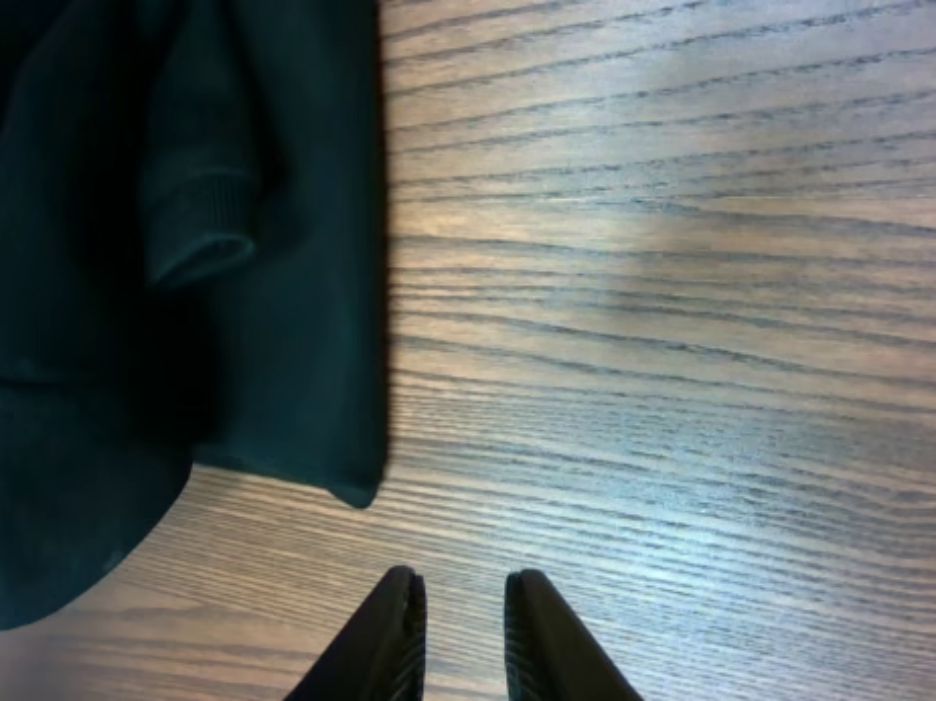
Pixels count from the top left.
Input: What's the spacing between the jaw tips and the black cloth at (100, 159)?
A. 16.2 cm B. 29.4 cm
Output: A. 16.2 cm
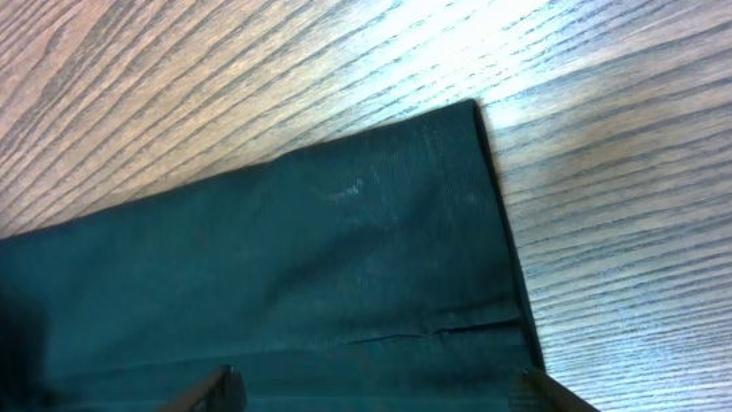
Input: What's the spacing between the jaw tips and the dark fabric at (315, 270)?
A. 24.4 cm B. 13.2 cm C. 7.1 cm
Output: B. 13.2 cm
